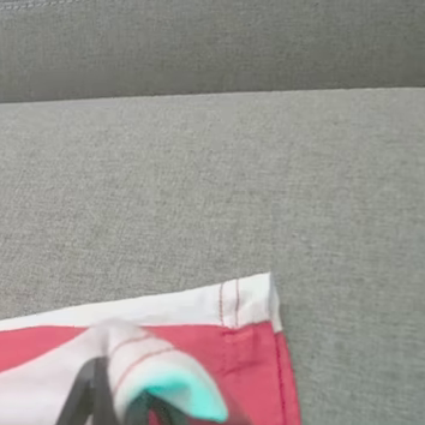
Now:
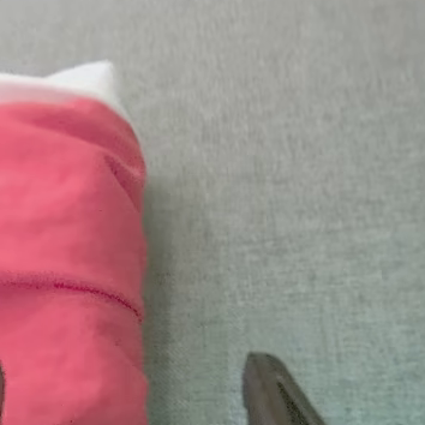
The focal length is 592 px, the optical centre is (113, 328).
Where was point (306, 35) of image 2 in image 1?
[316, 375]
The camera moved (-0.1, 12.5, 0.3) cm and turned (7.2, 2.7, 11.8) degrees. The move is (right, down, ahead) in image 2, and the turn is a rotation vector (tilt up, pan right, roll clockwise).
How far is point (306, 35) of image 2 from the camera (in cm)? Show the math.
Match in image 1: (316, 375)
Lens distortion: small
With the camera's turn undone = (316, 375) rotated by (-7.2, -2.7, -11.8) degrees = (301, 409)
Parallax in y = 409 - 35 = 374 px
Pixels from centre = 409 - 328 = 81 px
Depth = (focal length * move down - pixels from centre * move ahead) / parallax = (592 * 12.5 - 81 * 0.3) / 374 = (7400 - 24.3) / 374 = 7375.7 / 374 = 19.7 cm
